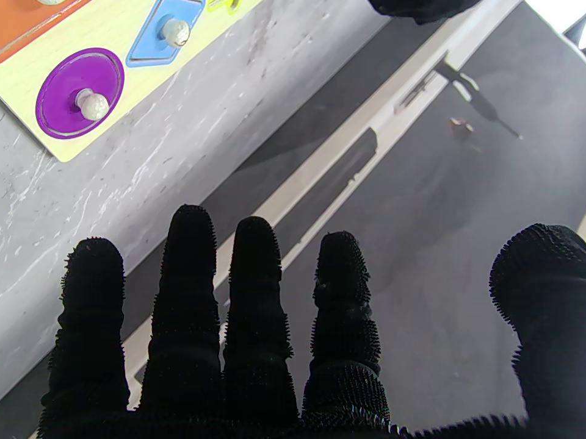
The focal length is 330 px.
Which one is deeper in the image, the spot at pixel (137,282) or the spot at pixel (403,110)? Answer in JSON. Answer: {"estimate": "spot at pixel (403,110)"}
Which one is deeper in the image, the spot at pixel (18,273) or the spot at pixel (336,72)? Answer in JSON. Answer: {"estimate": "spot at pixel (336,72)"}
Which one is deeper in the image, the spot at pixel (356,159) or the spot at pixel (168,196)? Answer in JSON. Answer: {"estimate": "spot at pixel (356,159)"}
What's the distance from my viewpoint to the spot at pixel (101,199) (centimetres)? Answer in JSON. Answer: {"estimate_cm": 23.9}
What is the direct line distance between the spot at pixel (356,159) and the spot at pixel (403,110) (centimetres)? Answer in JSON. Answer: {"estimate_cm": 16.4}
